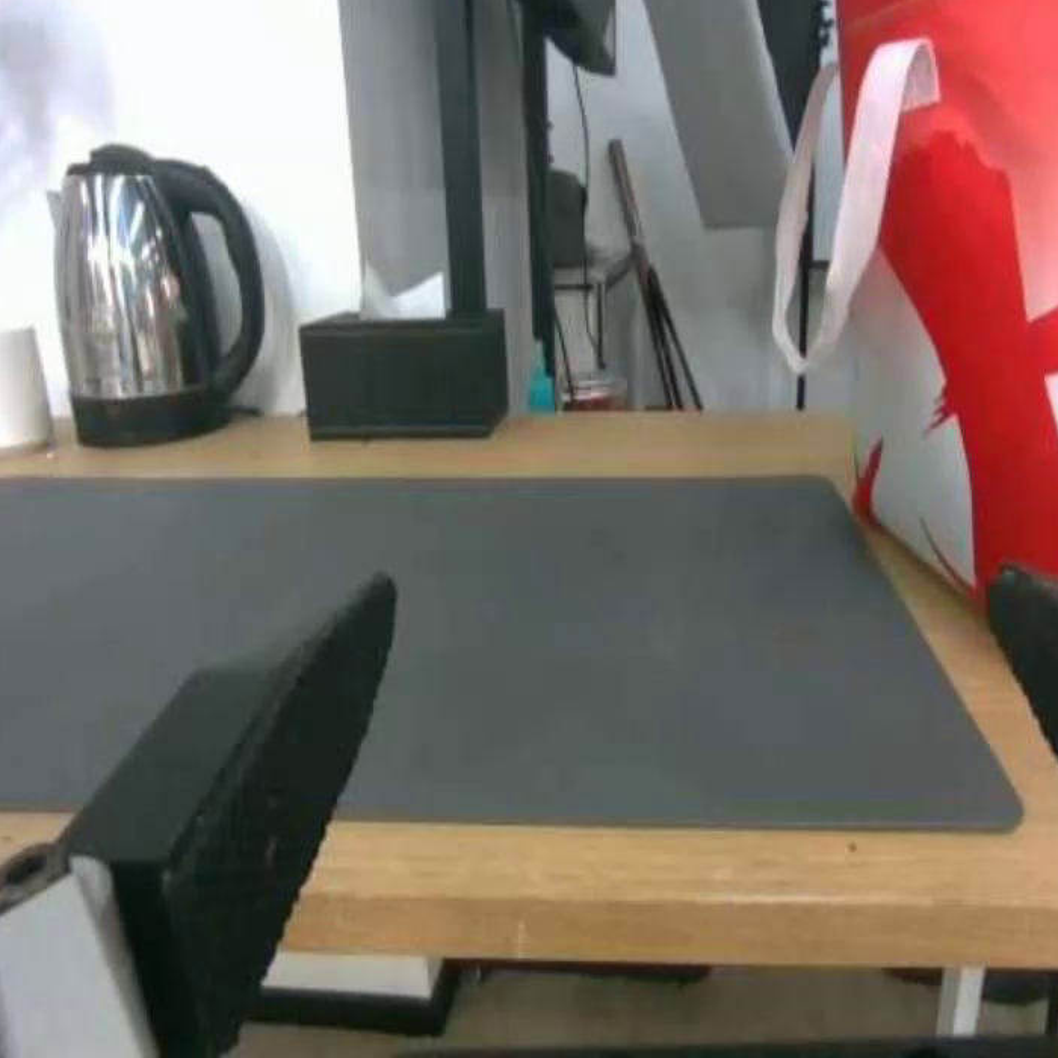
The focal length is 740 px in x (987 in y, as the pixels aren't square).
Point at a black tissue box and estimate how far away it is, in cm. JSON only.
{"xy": [383, 380], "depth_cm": 79.3}
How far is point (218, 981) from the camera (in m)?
0.074
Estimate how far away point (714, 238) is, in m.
3.367
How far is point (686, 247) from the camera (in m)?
3.386
